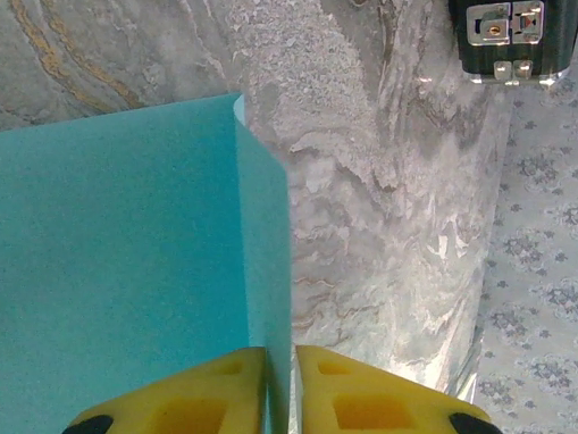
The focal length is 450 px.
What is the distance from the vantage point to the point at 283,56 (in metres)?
0.158

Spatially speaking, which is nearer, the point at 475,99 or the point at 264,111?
the point at 264,111

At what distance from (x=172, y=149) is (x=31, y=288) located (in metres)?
0.047

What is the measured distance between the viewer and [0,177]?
0.284ft

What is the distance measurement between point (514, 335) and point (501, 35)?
1.695 feet

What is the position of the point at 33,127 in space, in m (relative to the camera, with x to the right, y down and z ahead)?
(-0.054, -0.019, 0.091)

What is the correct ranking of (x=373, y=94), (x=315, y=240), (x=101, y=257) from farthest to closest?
(x=373, y=94)
(x=315, y=240)
(x=101, y=257)

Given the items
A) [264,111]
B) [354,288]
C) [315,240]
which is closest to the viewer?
[264,111]

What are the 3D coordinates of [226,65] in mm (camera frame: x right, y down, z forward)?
(-19, -47, 136)

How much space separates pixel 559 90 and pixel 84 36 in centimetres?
61.4

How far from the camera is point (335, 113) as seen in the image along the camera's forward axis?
0.196 metres

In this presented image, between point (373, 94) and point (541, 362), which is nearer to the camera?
point (373, 94)

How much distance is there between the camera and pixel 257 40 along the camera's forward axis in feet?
0.475

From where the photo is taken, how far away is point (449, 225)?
40.0 cm

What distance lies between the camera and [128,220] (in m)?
0.111

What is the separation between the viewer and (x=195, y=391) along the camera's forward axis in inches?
2.84

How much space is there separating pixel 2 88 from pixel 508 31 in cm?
27.3

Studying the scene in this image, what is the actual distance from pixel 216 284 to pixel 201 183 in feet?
0.104

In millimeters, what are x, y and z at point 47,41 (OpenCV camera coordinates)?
(-51, -37, 91)

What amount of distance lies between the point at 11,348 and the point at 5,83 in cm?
5.6

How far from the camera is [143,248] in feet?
0.378

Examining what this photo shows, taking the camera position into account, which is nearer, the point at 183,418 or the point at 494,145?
the point at 183,418

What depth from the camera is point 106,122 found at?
0.340 feet
